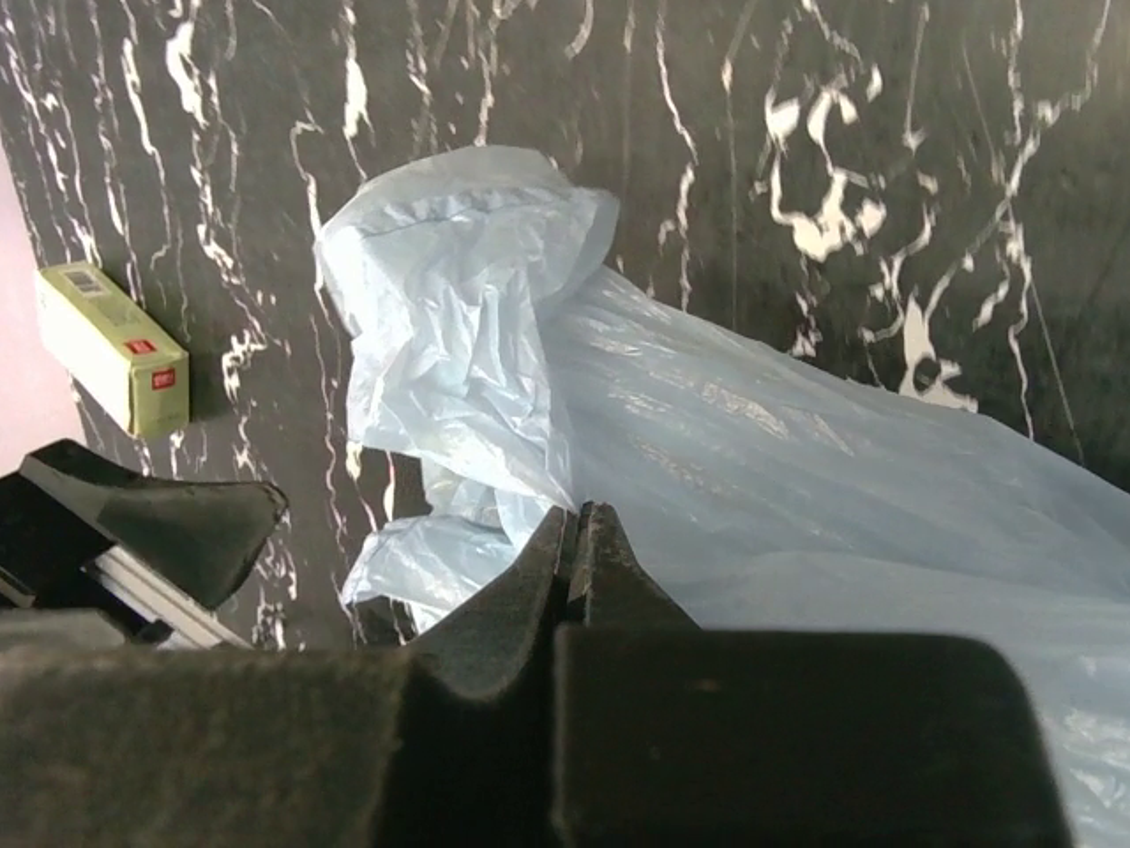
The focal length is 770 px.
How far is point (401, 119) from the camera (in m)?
0.28
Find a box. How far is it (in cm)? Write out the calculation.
Position in the image: (105, 340)
Opposite edges: (37, 272), (186, 421)
Apparent span = sqrt((186 - 37)^2 + (421 - 272)^2) = 211 px
Real span ≈ 12.3 cm
Distance from the camera = focal length * real span / apparent span = 770 * 12.3 / 211 = 44.9 cm
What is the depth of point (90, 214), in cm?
45.7
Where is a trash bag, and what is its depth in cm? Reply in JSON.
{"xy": [834, 504], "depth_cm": 19.0}
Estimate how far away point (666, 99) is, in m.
0.21
